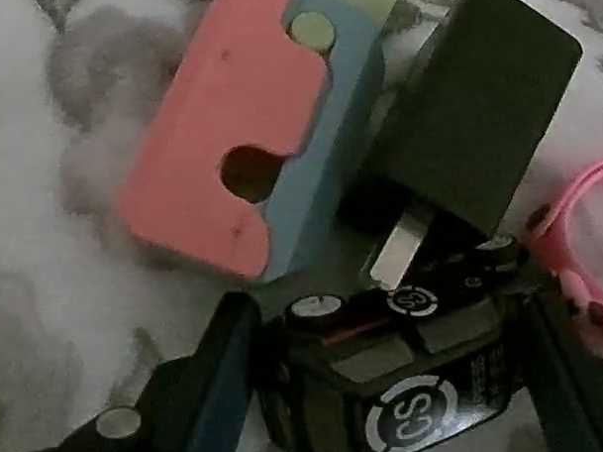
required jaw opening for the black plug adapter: 3 centimetres
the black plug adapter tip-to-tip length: 7 centimetres
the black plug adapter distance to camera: 12 centimetres
